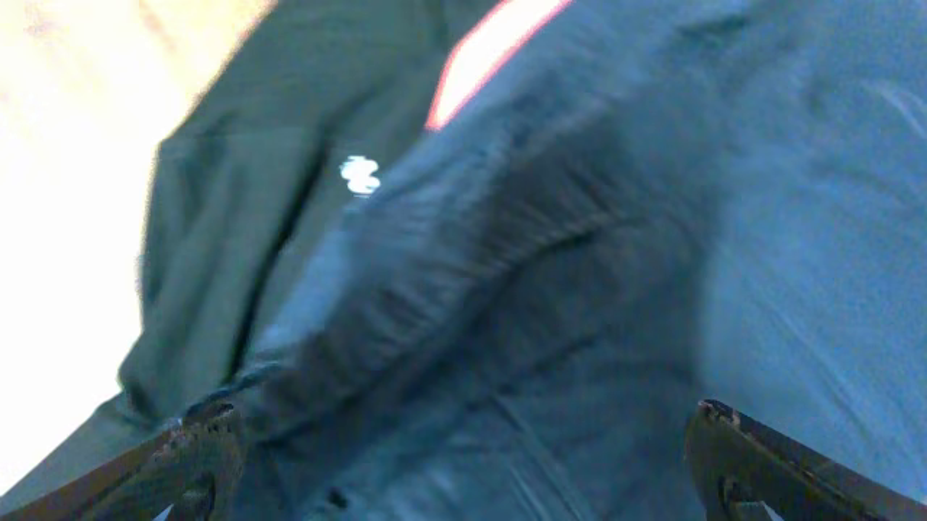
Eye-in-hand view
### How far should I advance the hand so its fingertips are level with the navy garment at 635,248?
~5.0 inches

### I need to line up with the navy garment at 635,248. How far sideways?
3.1 inches to the right

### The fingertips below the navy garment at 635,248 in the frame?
yes

